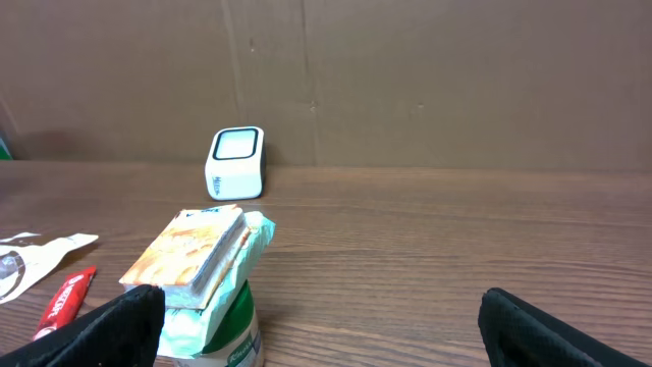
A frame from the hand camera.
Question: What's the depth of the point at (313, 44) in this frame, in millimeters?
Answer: It's roughly 552 mm from the lens.

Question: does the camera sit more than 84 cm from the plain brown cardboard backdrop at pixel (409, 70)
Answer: No

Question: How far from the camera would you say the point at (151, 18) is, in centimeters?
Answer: Depth: 59.7 cm.

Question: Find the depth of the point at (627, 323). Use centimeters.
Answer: Its depth is about 28.3 cm.

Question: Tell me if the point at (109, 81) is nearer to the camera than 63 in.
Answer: Yes

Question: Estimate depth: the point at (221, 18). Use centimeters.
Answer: Its depth is about 56.8 cm.

